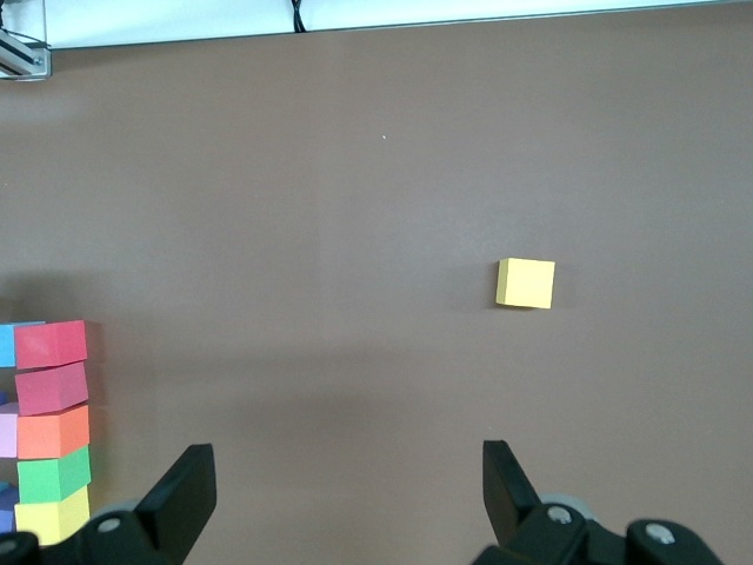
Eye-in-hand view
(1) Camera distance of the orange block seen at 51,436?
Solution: 25.0 inches
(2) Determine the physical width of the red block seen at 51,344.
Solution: 2.3 inches
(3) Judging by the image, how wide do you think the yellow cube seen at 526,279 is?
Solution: 2.8 inches
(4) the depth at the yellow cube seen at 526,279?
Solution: 23.7 inches
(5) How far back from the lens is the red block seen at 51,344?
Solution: 24.9 inches
